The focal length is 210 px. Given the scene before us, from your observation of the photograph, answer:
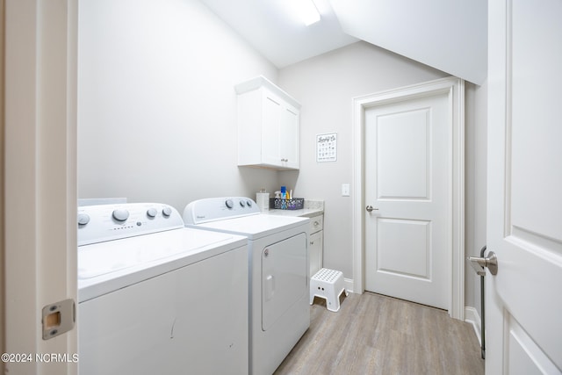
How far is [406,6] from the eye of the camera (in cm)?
141

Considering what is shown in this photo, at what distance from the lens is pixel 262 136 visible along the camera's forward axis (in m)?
2.03

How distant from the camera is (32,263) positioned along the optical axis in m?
0.33

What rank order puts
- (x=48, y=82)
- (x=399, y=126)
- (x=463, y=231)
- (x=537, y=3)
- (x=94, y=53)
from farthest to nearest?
(x=399, y=126), (x=463, y=231), (x=94, y=53), (x=537, y=3), (x=48, y=82)

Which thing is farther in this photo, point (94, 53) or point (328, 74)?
point (328, 74)

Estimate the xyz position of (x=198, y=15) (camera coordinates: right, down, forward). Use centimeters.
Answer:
(-68, -141, 175)

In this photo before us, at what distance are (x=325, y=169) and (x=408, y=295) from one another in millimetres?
1540

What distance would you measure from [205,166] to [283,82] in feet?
5.37

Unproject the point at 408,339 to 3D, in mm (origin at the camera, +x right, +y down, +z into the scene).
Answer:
(957, 1138, 1594)

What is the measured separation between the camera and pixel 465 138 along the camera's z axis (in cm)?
182

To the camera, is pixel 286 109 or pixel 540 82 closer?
pixel 540 82

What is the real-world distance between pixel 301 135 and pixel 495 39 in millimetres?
2092

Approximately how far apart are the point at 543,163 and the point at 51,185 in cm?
88

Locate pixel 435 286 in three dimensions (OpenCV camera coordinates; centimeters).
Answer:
(146, 94, 201)

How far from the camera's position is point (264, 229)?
1228mm

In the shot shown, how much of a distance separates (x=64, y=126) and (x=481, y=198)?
2.31m

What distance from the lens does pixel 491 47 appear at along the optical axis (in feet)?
2.04

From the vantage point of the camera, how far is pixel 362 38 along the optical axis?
202 centimetres

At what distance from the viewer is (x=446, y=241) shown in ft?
6.41

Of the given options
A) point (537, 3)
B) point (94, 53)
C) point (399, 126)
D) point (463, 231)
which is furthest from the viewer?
point (399, 126)

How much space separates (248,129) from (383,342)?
209cm

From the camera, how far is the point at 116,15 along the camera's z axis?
129cm

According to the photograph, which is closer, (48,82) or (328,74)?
(48,82)
